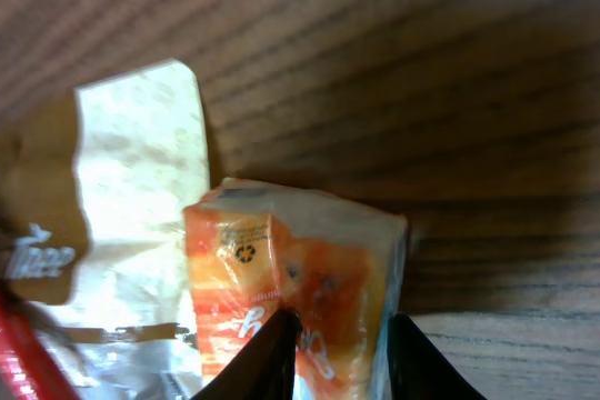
To center the gripper on the packet at (293, 249), go left or right?
left
Estimate how far from the lens the packet at (293, 249) is. Use cm. Leave out the unit.
8.1
